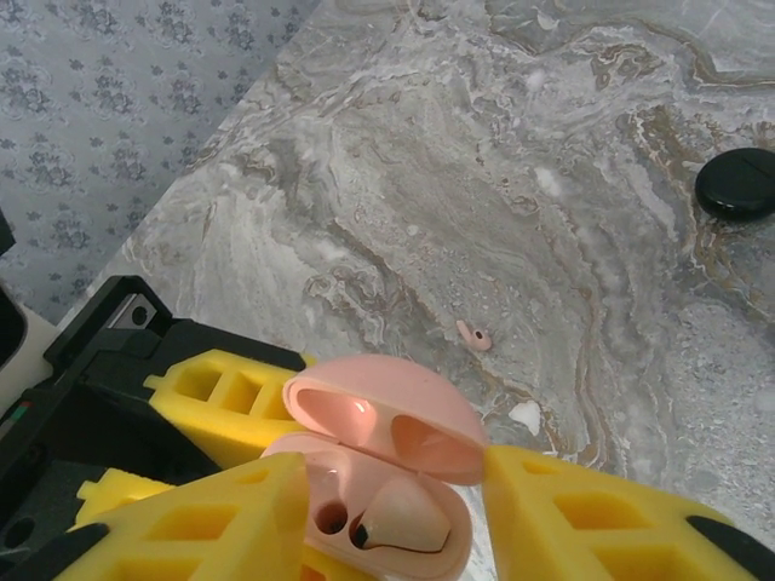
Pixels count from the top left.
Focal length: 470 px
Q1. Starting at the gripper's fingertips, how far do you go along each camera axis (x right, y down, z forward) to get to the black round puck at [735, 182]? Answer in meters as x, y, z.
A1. 0.210, -0.101, 0.191

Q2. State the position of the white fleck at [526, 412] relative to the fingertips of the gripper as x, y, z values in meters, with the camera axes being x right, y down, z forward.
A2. 0.086, 0.042, 0.208

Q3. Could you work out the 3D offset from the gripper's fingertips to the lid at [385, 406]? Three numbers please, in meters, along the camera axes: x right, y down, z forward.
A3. -0.002, -0.012, 0.003

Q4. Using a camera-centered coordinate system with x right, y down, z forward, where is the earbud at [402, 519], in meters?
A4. 0.003, 0.047, 0.096

